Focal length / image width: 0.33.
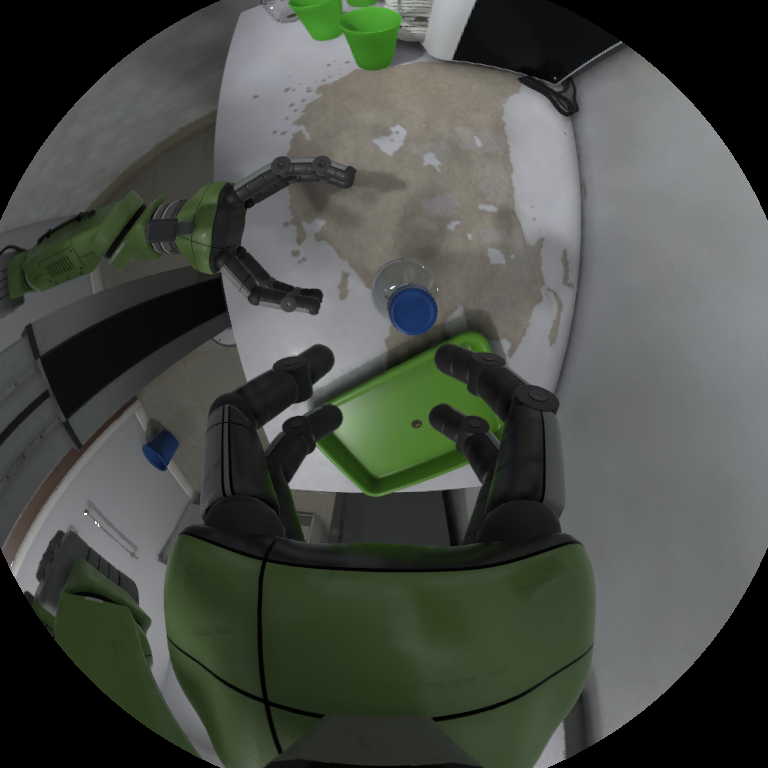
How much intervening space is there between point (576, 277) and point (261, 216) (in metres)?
0.52

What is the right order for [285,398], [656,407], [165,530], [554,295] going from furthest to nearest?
1. [165,530]
2. [554,295]
3. [656,407]
4. [285,398]

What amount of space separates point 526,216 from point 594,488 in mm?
441

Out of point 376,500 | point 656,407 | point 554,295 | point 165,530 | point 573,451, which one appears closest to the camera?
point 656,407

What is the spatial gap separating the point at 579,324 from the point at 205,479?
0.49m

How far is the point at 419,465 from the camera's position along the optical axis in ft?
1.68

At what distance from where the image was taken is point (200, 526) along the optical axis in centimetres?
3.3

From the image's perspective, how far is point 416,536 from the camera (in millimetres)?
937

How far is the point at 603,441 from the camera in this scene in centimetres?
27.8

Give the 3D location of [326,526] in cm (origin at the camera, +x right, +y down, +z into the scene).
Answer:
(-53.8, 133.2, 205.1)

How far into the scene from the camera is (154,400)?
4.571 feet

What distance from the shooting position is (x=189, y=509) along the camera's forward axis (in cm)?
177.0

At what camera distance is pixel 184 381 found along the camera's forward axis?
51.20 inches

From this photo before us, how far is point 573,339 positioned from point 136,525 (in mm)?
2796

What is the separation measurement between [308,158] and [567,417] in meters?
0.53

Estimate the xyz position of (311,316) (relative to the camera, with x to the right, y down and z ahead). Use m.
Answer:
(-0.111, -0.104, 0.366)

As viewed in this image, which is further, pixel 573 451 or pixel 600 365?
pixel 573 451

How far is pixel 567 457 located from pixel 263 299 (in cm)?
53.2

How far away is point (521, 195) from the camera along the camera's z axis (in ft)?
0.85

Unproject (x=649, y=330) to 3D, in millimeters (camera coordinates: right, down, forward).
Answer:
(332, -67, 183)

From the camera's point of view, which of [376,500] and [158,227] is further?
[376,500]

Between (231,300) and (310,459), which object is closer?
(231,300)

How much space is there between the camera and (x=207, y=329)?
71.6 centimetres
